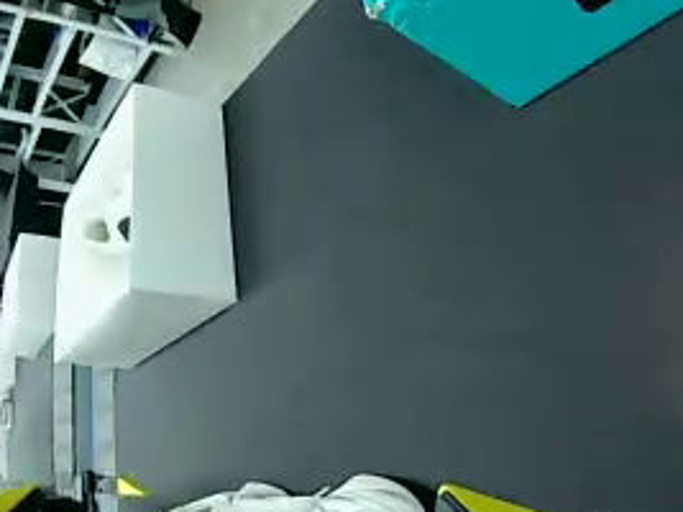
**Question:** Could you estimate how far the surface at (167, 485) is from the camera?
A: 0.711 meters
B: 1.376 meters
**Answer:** A

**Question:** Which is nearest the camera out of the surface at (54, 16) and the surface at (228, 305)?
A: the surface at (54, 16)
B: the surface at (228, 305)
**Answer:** B

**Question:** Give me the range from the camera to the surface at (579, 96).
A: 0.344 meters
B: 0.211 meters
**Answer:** A

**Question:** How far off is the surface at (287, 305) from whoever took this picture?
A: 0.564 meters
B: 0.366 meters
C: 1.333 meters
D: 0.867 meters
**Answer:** A

